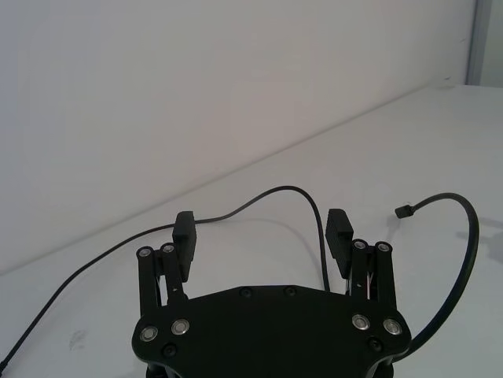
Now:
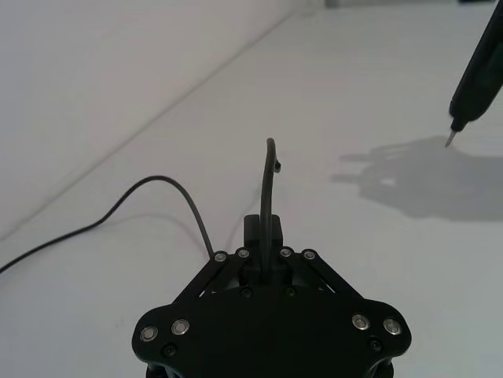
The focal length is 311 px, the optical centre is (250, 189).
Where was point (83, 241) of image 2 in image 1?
[212, 231]
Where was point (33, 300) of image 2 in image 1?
hidden
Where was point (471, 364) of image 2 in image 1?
out of view
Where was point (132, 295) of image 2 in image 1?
[248, 284]
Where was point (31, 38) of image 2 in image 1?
[219, 69]
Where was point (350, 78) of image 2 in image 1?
[490, 148]
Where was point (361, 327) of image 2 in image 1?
on the gripper
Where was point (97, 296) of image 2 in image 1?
[218, 276]
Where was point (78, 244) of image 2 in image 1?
[207, 232]
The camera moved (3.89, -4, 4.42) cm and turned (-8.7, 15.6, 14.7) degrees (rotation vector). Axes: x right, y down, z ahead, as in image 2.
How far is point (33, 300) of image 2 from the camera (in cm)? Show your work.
In image 1: hidden, so can't triangulate
Depth by eye ≈ 31.7 cm
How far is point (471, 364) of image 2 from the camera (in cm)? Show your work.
In image 1: out of view, so can't triangulate
Depth by eye ≈ 19.2 cm
